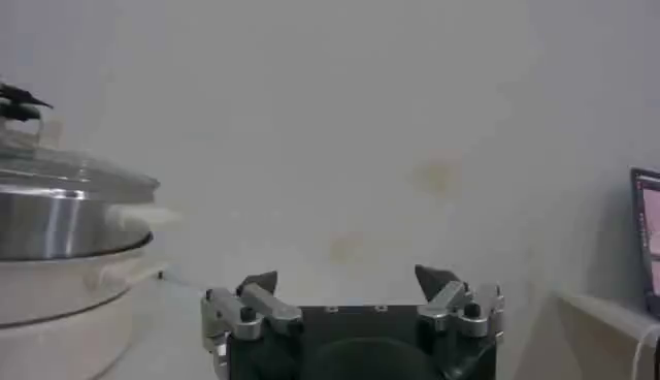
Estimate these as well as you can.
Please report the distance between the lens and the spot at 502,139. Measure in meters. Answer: 0.640 m
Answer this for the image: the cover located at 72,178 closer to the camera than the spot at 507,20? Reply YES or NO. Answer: YES
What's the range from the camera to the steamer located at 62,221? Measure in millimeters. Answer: 298 mm
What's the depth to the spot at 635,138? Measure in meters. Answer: 0.618 m
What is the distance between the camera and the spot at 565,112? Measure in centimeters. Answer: 62.7 cm
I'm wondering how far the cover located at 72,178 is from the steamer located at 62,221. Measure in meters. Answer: 0.041 m
